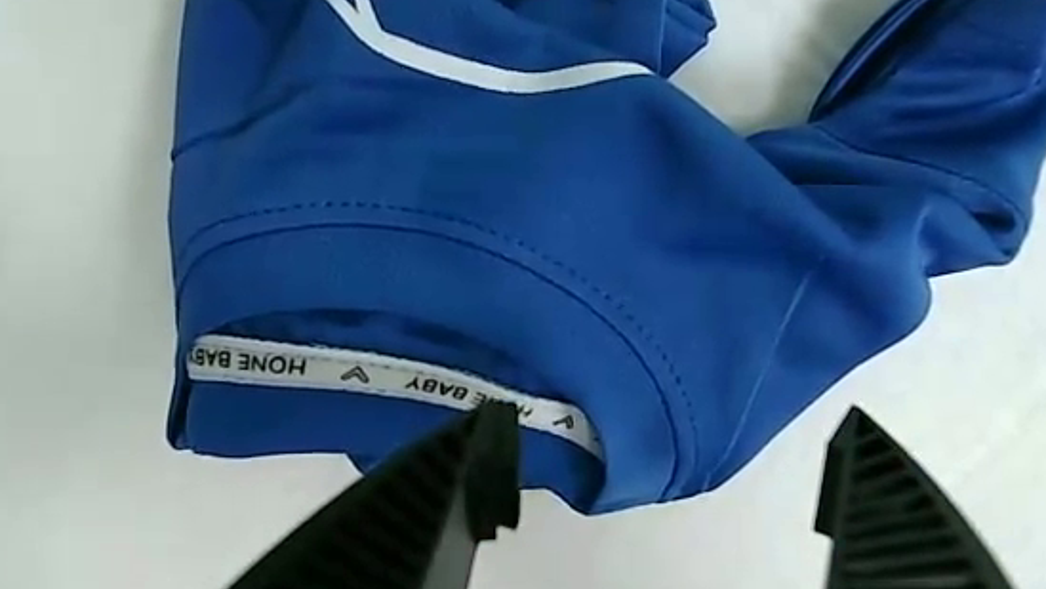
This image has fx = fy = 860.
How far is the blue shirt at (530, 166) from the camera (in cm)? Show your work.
Physical size ≈ 17.9 cm
Opposite edges: (176, 111), (1020, 242)
Apparent size = √((1020 − 176)² + (242 − 111)²) = 854 px
Depth = focal length × physical size ÷ apparent size = 860 × 17.9 ÷ 854 = 18.0 cm
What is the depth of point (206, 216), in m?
0.178
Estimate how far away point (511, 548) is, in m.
0.225
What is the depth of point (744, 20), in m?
0.197
